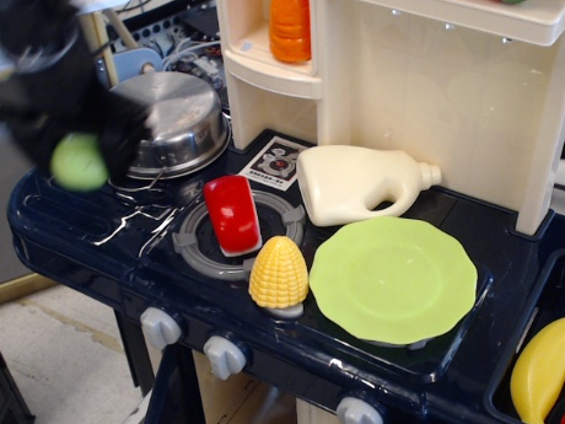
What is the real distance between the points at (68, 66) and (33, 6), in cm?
4.4
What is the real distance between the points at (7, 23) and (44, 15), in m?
0.020
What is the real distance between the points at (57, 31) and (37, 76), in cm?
3.3
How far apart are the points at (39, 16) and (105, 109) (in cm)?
6.7
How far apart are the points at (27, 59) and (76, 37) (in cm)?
3.0
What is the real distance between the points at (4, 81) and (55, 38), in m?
0.071
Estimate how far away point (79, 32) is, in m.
0.411
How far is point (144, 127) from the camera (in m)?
0.441
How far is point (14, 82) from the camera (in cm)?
43.3
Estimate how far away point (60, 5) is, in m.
0.373
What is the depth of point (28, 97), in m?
0.419
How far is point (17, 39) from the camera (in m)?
0.381
